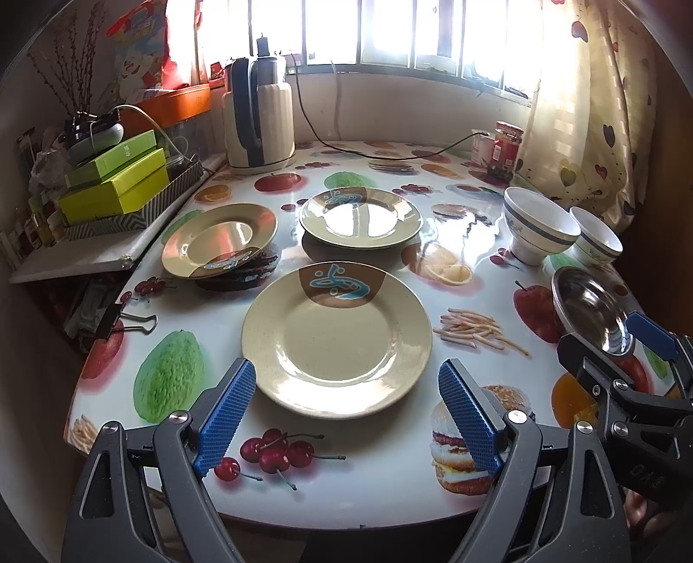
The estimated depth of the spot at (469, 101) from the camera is 21in.
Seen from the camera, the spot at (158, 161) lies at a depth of 15in.
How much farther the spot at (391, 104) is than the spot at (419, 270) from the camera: 12in.
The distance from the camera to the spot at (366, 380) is 7in.
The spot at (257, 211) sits 13in from the camera.
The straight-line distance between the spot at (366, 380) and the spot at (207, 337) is 5in.
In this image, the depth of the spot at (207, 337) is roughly 8in.
